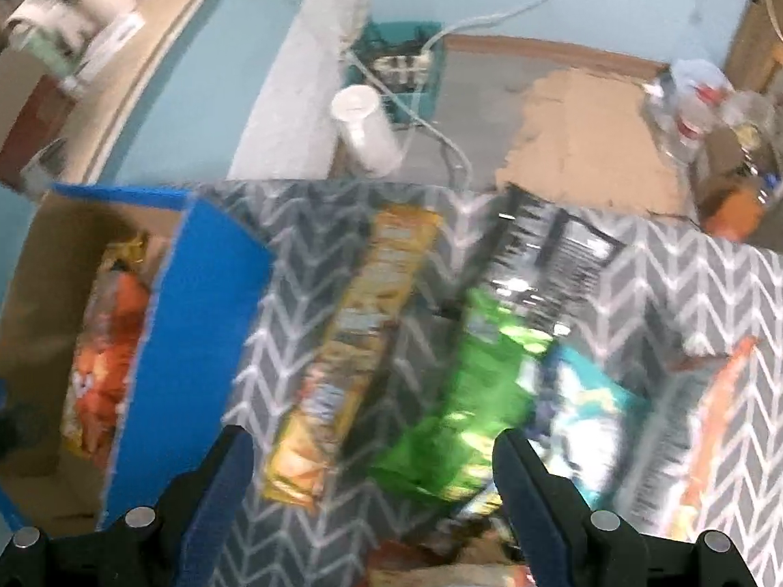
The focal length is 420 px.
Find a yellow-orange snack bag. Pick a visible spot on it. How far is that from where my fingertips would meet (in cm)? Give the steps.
Where the fingertips would meet: at (374, 445), depth ≈ 12.9 cm
Yellow-orange snack bag: at (318, 422), depth ≈ 27.0 cm
Ahead = object depth - fingertip depth = 27.0 - 12.9 = 14.1 cm
Right of the fingertips ≈ -3.5 cm
Down from the fingertips ≈ 2.4 cm
Distance = √(ahead² + right² + down²) = √(14.1² + (-3.5)² + 2.4²) = 14.7 cm
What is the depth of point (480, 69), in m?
1.141
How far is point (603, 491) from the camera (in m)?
0.217
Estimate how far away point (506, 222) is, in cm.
26.3
